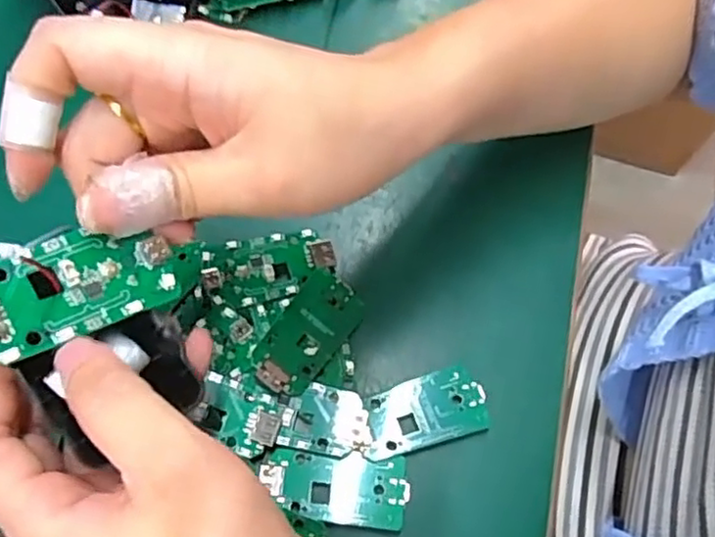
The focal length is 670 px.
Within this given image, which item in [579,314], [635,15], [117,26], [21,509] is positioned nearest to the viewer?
[21,509]

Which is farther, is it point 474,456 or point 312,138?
point 474,456

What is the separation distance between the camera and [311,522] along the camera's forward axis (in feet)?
0.903

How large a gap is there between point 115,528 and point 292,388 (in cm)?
13.4

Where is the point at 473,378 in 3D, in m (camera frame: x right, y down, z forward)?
(0.053, 0.051, 0.305)

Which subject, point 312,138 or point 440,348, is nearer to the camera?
point 312,138

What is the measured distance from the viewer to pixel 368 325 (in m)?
0.318

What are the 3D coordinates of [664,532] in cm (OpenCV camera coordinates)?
(11.5, 9.9, 24.8)

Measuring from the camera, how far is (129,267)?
0.207 meters

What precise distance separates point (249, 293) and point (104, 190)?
0.401ft

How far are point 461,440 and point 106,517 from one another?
170 millimetres

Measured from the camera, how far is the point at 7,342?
18.3 cm

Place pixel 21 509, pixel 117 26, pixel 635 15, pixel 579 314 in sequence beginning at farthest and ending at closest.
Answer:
pixel 579 314
pixel 635 15
pixel 117 26
pixel 21 509

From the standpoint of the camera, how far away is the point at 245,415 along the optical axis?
11.19 inches

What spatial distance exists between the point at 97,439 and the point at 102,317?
43 mm

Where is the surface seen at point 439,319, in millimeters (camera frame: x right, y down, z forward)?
(39, 25, 322)

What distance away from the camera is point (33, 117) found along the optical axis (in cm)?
18.7

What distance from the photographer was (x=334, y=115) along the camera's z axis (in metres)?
0.196

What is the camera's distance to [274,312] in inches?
12.30

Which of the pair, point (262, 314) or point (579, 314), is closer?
point (262, 314)

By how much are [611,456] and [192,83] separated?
26.1 centimetres

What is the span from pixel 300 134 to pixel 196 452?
0.093 m

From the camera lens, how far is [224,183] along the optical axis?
7.83 inches
